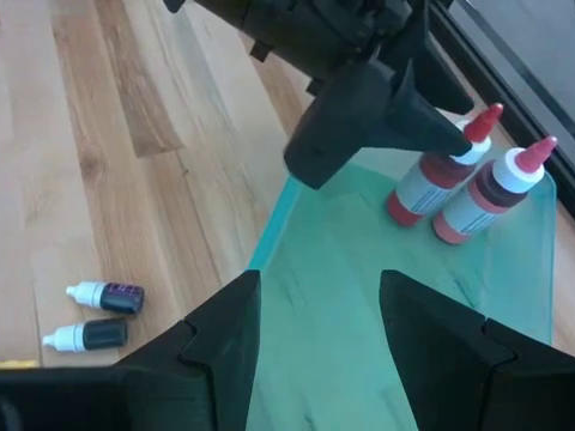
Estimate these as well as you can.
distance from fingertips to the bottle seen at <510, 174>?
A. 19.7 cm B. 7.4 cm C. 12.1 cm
A
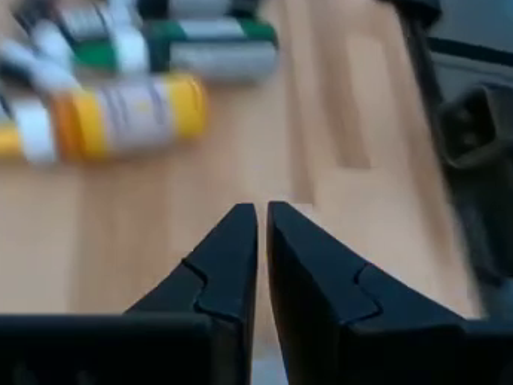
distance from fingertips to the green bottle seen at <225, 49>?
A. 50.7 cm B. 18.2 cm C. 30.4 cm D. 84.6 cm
B
